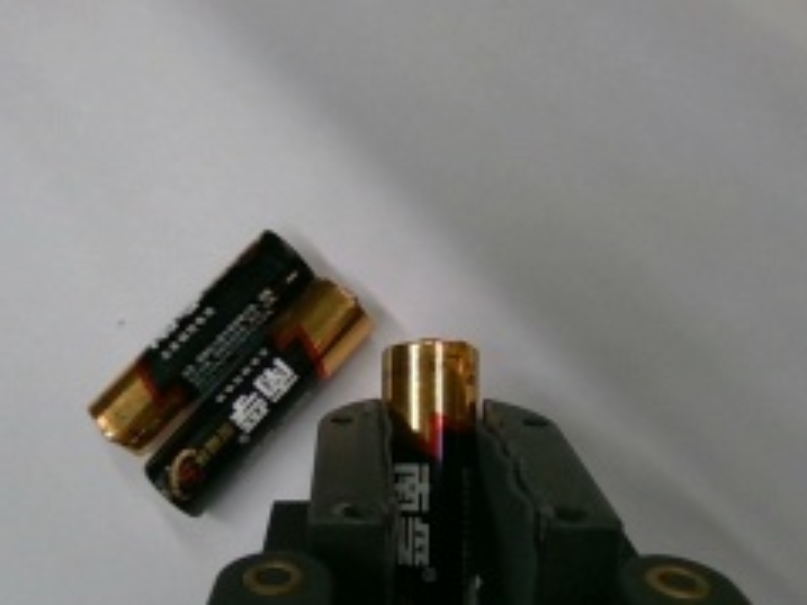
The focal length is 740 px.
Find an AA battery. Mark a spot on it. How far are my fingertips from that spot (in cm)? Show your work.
Where the fingertips would meet: at (414, 462), depth: about 11.2 cm
AA battery: at (211, 336), depth: about 13.7 cm
Ahead = object depth - fingertip depth = 13.7 - 11.2 = 2.5 cm
Right of the fingertips: about -3.6 cm
Down from the fingertips: about -2.2 cm
Total distance = sqrt(ahead^2 + right^2 + down^2) = sqrt(2.5^2 + (-3.6)^2 + (-2.2)^2) = 4.9 cm
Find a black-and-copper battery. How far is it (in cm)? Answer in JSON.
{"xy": [430, 366], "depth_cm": 9.6}
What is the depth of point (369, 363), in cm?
14.2
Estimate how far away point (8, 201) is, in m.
0.168
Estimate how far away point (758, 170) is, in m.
0.136
